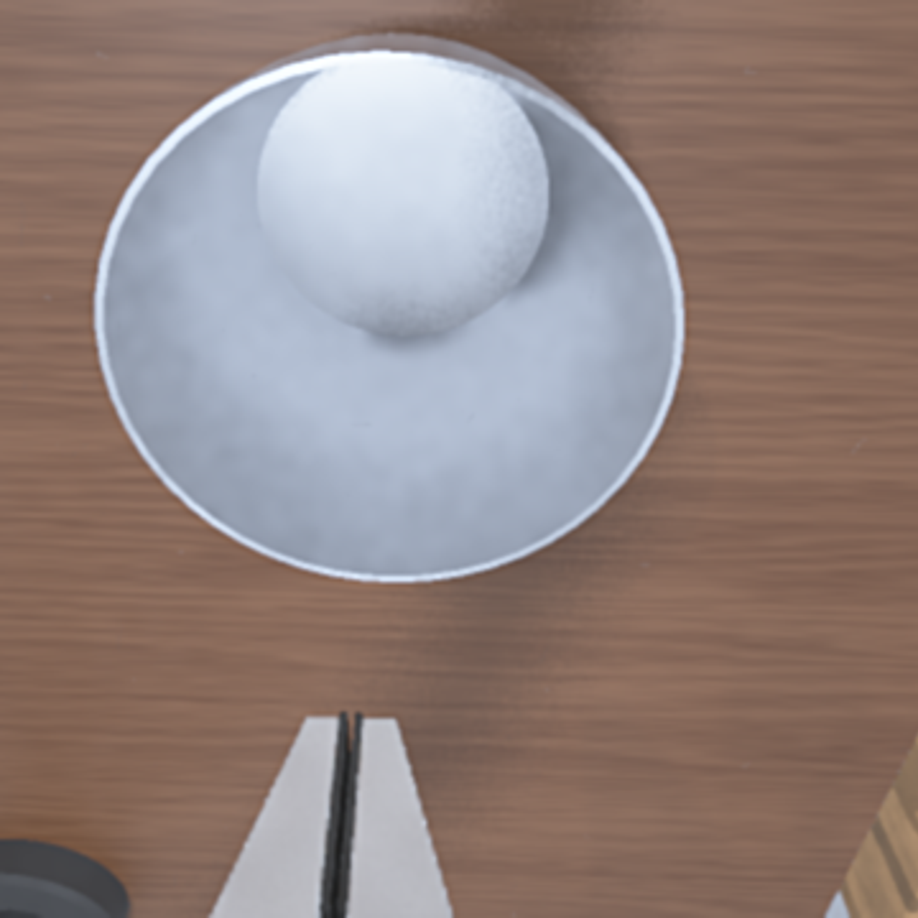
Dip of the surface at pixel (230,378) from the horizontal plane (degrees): 81°
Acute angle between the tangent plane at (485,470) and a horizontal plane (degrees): 83°
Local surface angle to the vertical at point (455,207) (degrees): 90°
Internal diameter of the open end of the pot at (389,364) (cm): 10.5 centimeters
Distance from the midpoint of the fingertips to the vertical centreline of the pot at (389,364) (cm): 1.8 centimeters
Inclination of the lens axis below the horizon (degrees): 56°
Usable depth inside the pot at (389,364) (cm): 8.9 centimeters
